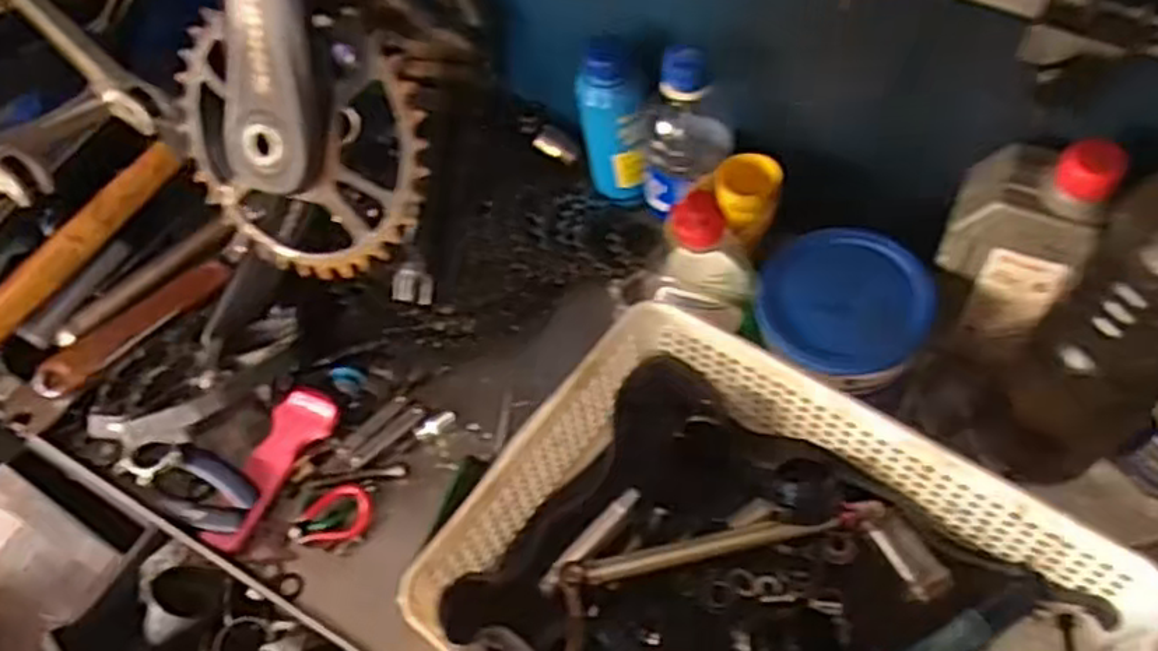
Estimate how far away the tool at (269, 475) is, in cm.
59.3
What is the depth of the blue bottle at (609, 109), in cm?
63.9
